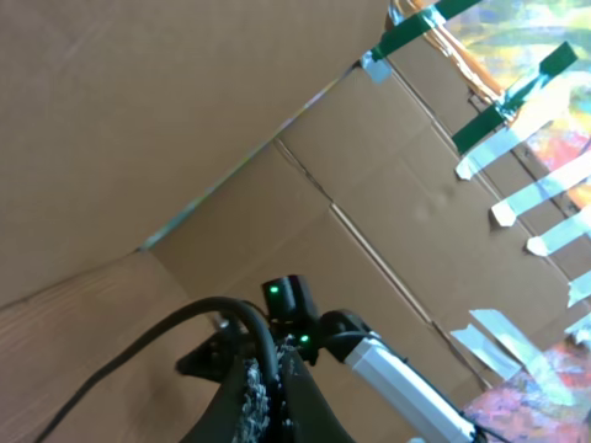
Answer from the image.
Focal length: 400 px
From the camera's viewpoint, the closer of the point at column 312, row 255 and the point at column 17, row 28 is the point at column 17, row 28.
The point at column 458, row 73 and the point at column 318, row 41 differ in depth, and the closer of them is the point at column 318, row 41.
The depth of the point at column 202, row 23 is 31.5 centimetres.
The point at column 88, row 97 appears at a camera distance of 28.5 centimetres.
